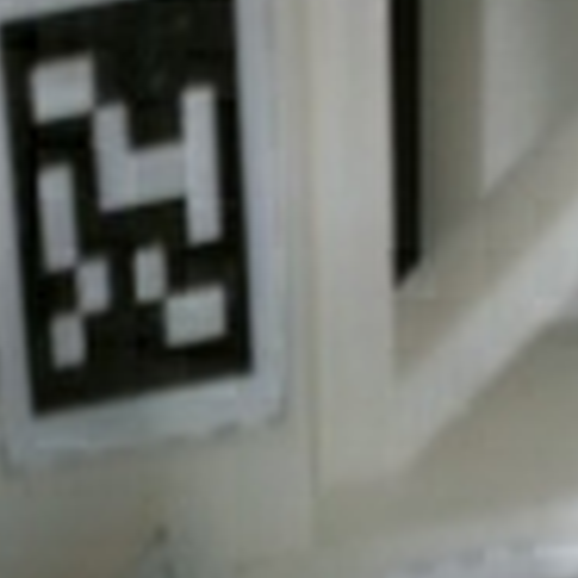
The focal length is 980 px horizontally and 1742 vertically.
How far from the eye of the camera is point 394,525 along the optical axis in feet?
0.312

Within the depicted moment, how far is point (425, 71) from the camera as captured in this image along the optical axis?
7.45 inches

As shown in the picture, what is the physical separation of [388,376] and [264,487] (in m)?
0.016

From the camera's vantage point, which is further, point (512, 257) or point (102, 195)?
point (512, 257)

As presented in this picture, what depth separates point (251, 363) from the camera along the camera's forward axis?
0.291 feet

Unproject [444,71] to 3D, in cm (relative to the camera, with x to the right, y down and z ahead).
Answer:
(2.7, -2.2, 18.2)

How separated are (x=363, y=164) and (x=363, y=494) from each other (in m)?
0.018

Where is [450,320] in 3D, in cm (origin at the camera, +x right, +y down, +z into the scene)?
(1.6, 0.2, 10.3)

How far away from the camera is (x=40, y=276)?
0.274 ft

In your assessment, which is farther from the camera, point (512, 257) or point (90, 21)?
point (512, 257)

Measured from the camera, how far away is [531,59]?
0.167 meters

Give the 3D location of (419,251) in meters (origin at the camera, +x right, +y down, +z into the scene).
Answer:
(0.025, -0.004, 0.198)

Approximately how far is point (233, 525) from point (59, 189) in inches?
0.94

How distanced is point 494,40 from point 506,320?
0.069 metres

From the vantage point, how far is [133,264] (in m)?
0.085

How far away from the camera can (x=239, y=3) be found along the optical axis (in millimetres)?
84

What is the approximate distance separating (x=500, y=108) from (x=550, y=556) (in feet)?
0.253

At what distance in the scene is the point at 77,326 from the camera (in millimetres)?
85

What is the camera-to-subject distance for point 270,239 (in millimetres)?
88

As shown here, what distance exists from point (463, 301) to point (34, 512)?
4.6cm
